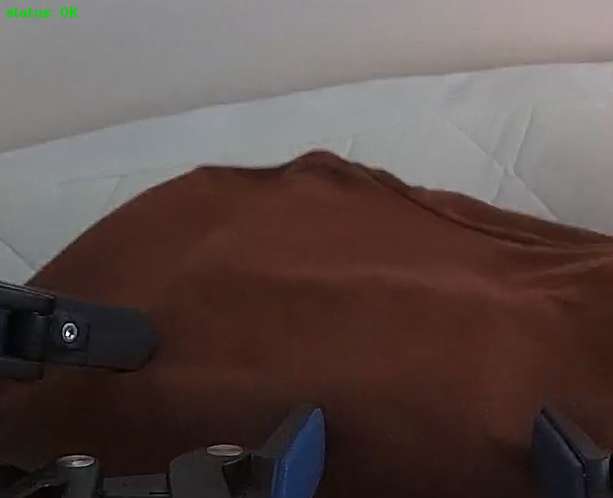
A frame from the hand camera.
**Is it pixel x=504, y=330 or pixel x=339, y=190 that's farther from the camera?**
pixel x=339, y=190

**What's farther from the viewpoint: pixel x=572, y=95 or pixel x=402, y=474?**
pixel x=572, y=95

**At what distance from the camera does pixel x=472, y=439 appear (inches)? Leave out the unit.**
5.5

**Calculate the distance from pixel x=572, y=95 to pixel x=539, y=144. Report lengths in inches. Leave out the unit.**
4.0

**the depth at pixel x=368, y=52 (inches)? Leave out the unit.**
30.0

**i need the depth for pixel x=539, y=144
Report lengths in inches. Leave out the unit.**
26.2

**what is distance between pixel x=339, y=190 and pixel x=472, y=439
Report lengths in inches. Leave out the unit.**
6.6

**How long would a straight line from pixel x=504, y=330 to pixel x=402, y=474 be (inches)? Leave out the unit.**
1.8

